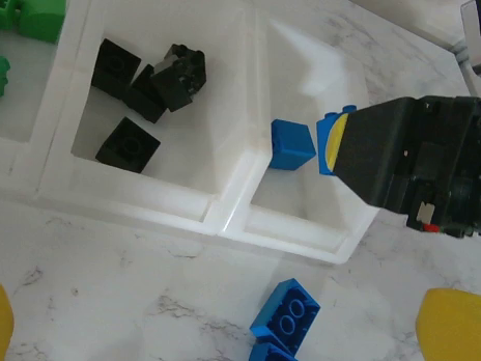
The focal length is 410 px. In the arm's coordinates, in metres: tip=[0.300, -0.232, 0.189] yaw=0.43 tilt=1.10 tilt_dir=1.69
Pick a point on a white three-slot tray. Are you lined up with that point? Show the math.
White three-slot tray: at (139, 212)
Spot straight below the gripper: (58, 359)
Gap right in the image ≈ 0.028 m
Gap up in the image ≈ 0.086 m
Image right, in the arm's axes = (cos(yaw), sin(yaw)) = (cos(0.43), sin(0.43)) = (0.909, 0.417)
Image up, in the arm's axes = (-sin(yaw), cos(yaw)) = (-0.417, 0.909)
Move = gap right × image right + gap up × image up = 0.028 × (0.909, 0.417) + 0.086 × (-0.417, 0.909) = (-0.010, 0.090) m
New position = tip + move = (0.300, -0.232) + (-0.010, 0.090) = (0.290, -0.142) m
Distance to move = √((-0.010)² + 0.090²) = 0.091 m
Lined up (within 0.02 m)? 0.091 ≥ 0.02, so no
